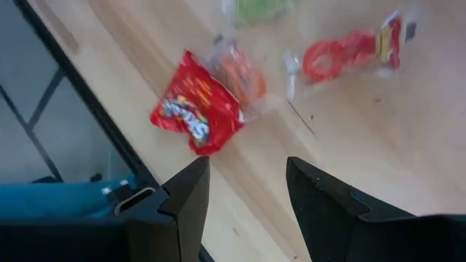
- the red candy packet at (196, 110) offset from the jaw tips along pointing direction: 0.083 m
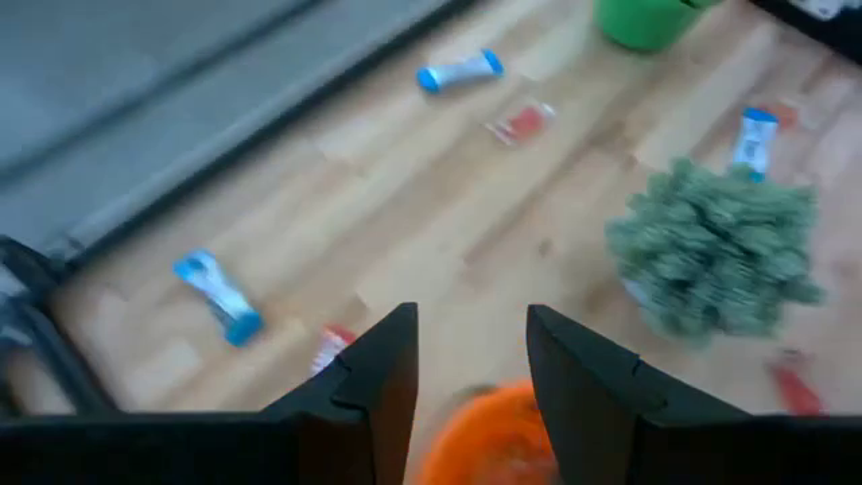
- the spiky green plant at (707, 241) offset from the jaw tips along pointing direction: 0.189 m
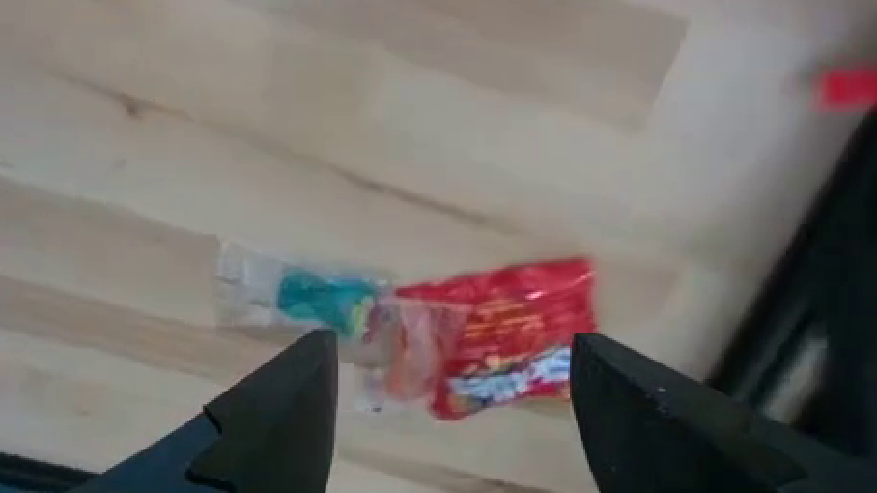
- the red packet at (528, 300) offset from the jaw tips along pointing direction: 0.144 m
